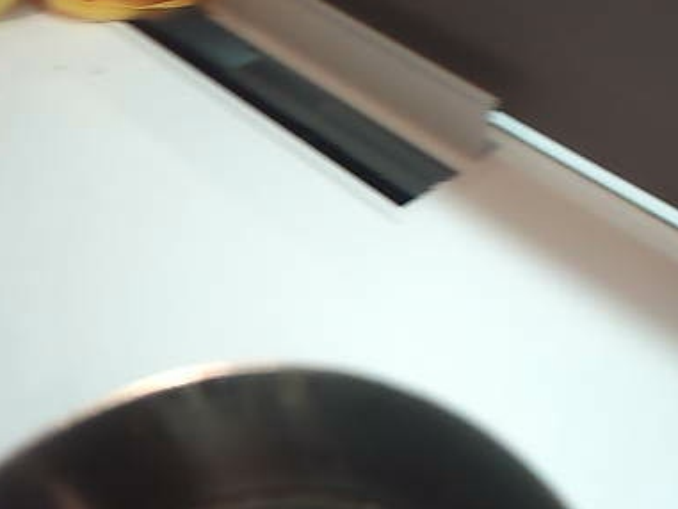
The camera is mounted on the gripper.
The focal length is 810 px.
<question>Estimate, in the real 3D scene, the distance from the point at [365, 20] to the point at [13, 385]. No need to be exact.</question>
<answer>The distance from the point at [365, 20] to the point at [13, 385] is 41 centimetres.</answer>
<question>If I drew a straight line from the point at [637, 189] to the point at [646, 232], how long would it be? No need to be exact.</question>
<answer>The segment joining the point at [637, 189] and the point at [646, 232] has a length of 5 centimetres.</answer>
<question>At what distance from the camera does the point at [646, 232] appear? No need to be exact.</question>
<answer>The camera's distance to the point at [646, 232] comes out to 58 centimetres.</answer>
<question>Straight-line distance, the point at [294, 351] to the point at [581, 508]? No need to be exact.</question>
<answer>The straight-line distance between the point at [294, 351] and the point at [581, 508] is 19 centimetres.</answer>
